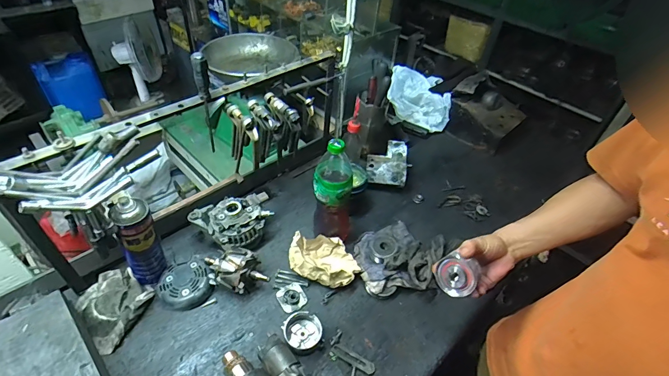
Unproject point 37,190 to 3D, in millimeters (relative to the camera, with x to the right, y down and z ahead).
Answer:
(-395, 3, 479)

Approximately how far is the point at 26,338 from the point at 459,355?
839 mm

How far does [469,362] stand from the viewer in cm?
85.0

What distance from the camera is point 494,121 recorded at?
110.6cm

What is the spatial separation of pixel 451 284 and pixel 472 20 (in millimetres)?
1853

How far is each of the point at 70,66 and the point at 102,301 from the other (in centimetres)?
216.6

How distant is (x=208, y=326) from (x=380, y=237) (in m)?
0.402

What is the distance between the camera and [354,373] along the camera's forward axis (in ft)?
2.132

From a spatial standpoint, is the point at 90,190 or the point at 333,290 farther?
the point at 333,290

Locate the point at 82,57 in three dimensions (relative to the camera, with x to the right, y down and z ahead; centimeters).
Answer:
(-159.0, -82.7, 227.9)

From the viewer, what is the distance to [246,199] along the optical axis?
801mm

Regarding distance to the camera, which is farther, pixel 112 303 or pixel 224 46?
pixel 224 46

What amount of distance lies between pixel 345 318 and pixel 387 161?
41.5 centimetres

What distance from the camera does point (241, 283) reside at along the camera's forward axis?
27.41 inches

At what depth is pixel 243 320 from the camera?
69.9cm

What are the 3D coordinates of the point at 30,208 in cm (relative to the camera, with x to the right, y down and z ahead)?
(-38.1, 2.6, 45.3)

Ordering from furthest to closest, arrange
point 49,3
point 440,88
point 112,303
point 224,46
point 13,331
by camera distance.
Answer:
1. point 49,3
2. point 440,88
3. point 224,46
4. point 112,303
5. point 13,331

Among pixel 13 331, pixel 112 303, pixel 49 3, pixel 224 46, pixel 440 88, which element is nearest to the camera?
pixel 13 331

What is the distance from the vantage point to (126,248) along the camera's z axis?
642 millimetres

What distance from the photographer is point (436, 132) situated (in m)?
1.185

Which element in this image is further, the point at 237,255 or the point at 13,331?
the point at 237,255

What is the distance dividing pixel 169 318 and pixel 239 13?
1088 mm

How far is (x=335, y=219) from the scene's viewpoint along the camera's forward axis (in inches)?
30.40
